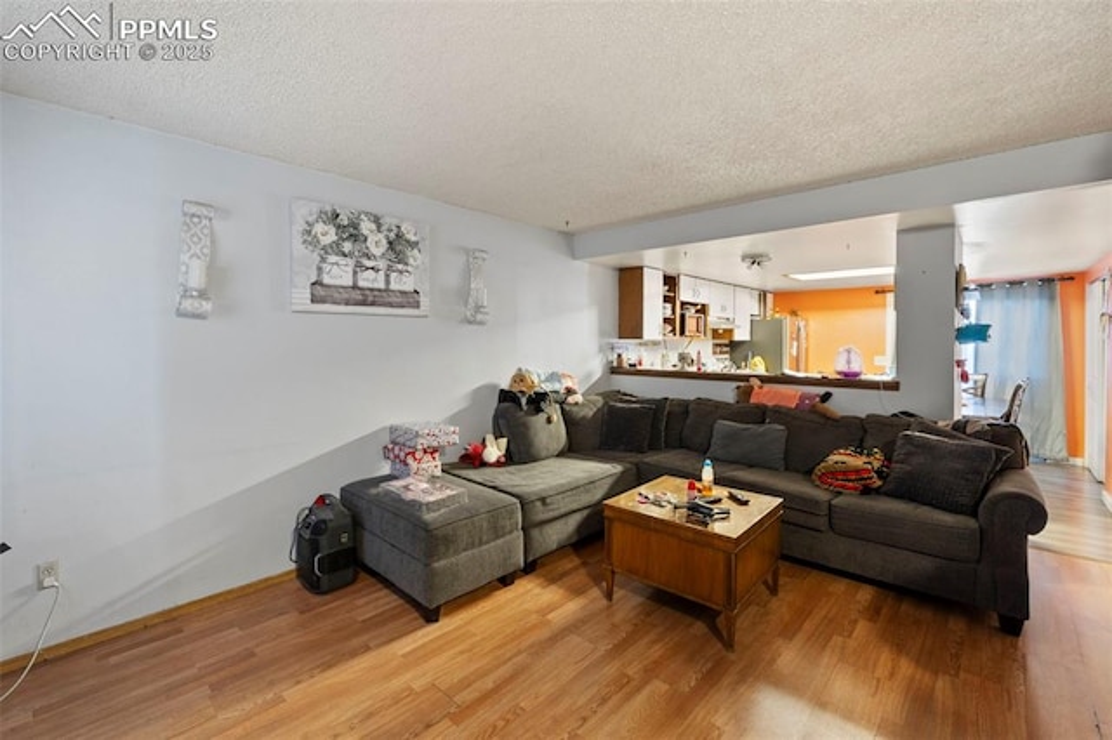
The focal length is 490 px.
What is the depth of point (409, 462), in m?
3.145
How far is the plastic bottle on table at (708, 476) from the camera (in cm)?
278.7
